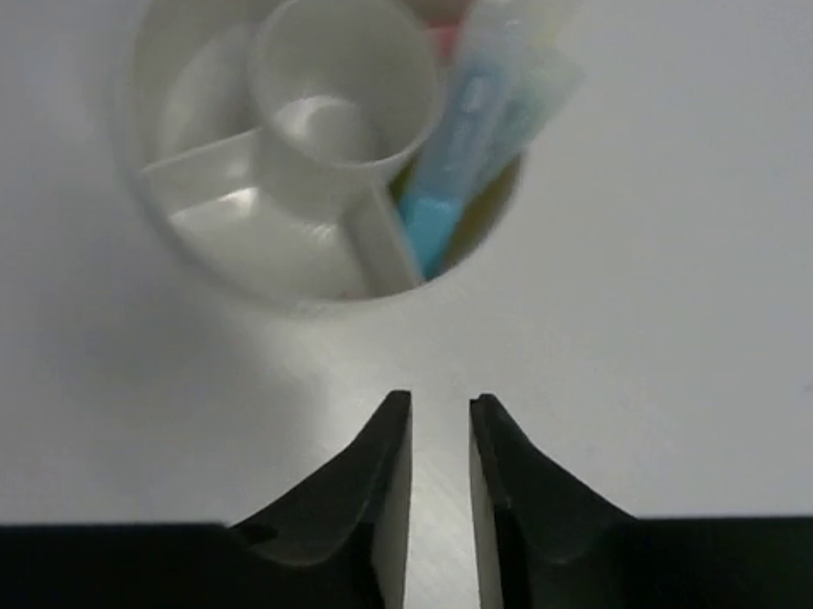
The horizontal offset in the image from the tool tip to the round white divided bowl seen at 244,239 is 9.1 cm to the left.
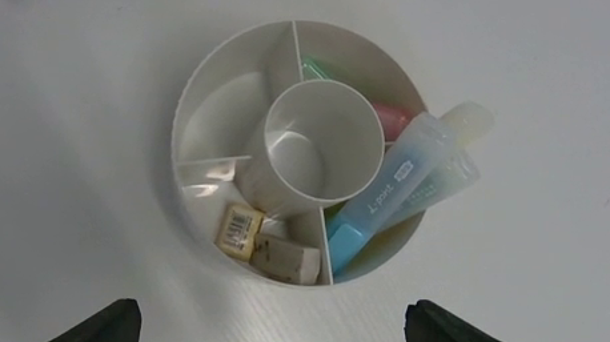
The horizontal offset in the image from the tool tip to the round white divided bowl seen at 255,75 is 1.2 cm to the left.
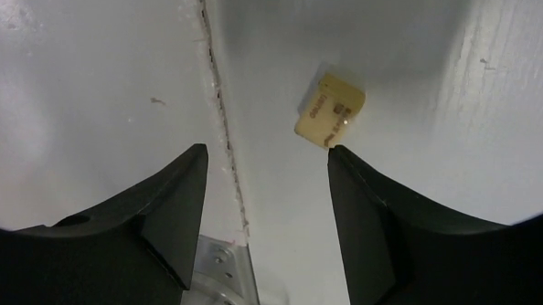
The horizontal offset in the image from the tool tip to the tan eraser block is 3.2 cm to the right.
